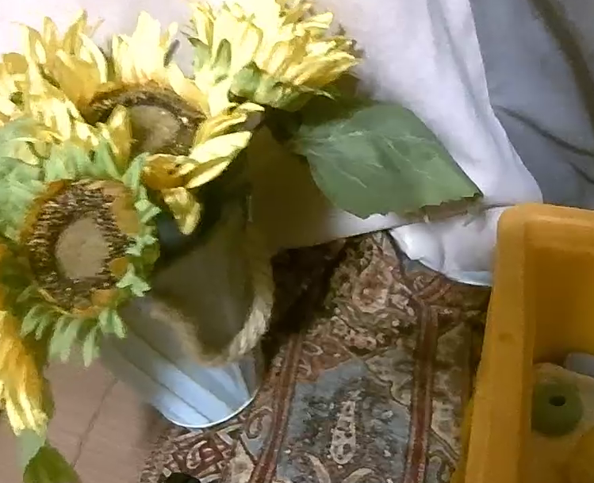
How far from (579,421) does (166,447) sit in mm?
287

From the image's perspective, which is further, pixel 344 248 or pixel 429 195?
pixel 344 248

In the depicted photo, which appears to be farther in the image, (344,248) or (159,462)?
(344,248)

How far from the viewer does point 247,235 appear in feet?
0.919

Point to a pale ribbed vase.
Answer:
(191, 372)

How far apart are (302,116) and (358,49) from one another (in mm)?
56

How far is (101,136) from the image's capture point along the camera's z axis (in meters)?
0.174

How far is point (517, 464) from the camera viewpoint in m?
0.153

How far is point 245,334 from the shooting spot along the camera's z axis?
0.945 feet

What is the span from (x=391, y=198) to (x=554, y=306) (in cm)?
12.2

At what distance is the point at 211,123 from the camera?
0.694 ft

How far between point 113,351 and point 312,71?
7.00 inches

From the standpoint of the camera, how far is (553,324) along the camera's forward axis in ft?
0.898

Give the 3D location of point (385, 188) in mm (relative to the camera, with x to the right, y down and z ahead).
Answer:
(50, -31, 276)

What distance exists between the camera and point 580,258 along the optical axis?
0.803ft

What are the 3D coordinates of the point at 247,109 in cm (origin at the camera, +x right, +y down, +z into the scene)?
(-2.5, -6.3, 22.4)

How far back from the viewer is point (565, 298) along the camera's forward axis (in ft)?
0.857
